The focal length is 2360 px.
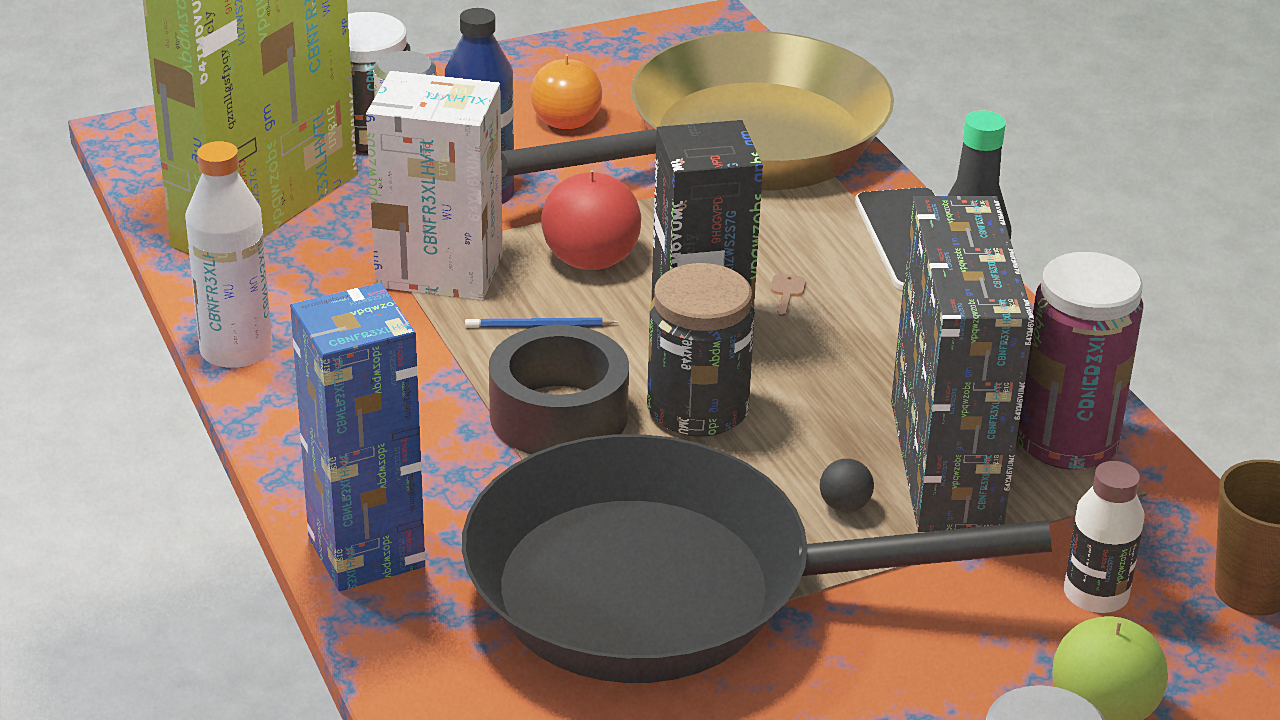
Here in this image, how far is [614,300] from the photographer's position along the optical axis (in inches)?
76.94

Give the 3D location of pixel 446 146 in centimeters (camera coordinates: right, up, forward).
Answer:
(-15.3, 16.9, 186.9)

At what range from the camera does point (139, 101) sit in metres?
3.97

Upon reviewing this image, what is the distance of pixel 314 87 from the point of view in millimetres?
2011

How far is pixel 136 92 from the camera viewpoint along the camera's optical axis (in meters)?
3.99

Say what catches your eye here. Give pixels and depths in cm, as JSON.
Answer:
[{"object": "bottle", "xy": [1105, 540], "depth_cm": 161.9}]

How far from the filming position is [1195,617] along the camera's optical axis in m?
1.66

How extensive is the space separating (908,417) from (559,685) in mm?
355

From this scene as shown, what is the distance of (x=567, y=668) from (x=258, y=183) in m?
0.60

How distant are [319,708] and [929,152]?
62.01 inches

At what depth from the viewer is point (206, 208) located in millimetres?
1793

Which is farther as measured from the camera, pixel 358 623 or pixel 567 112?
pixel 567 112

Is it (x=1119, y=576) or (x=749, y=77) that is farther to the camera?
(x=749, y=77)

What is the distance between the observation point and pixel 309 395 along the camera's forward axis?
5.233ft

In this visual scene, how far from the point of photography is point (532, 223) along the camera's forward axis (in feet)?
6.73

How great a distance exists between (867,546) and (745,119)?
0.67m

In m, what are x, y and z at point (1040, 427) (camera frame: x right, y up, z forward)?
(0.300, -0.051, 1.768)

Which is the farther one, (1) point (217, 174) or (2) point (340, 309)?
(1) point (217, 174)
